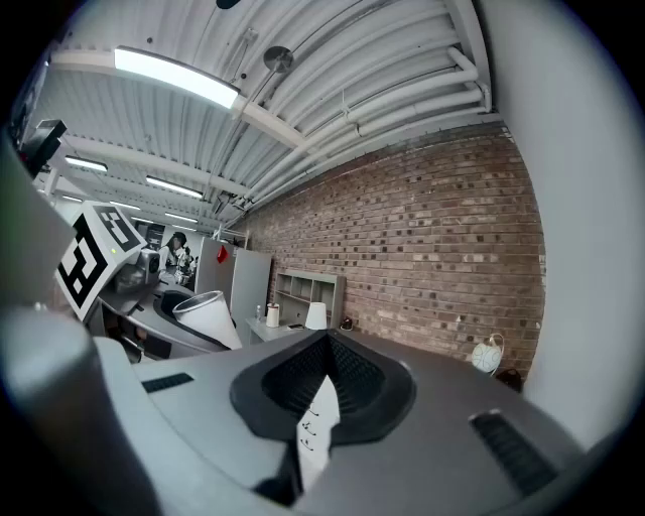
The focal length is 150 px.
* **pixel 234,362 distance to camera:** 2.1 inches
* **pixel 383,198 depth from viewpoint:** 45.0 inches
* **pixel 383,198 distance from pixel 234,362:** 51.3 inches
